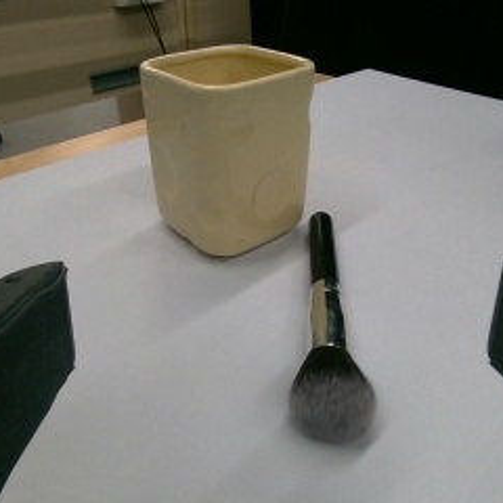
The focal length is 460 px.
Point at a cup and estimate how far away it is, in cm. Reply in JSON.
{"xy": [227, 93], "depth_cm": 22.4}
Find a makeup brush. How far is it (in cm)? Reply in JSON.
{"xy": [332, 392], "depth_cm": 17.9}
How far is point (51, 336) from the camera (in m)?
0.083
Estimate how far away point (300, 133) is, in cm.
26.7
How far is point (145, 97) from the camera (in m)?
0.265
